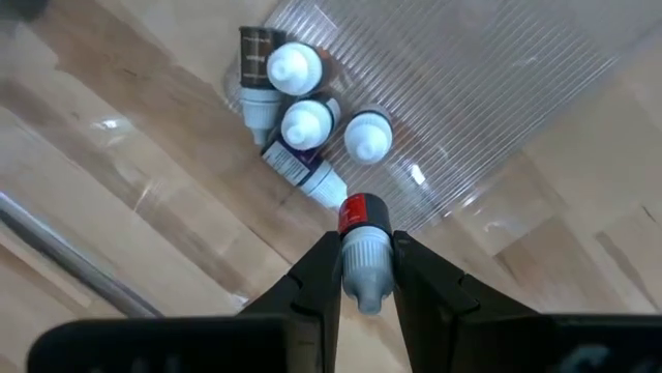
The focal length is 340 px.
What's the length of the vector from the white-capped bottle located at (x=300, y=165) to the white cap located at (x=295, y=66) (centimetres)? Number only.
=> 4.4
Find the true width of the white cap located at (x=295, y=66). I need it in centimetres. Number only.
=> 2.0
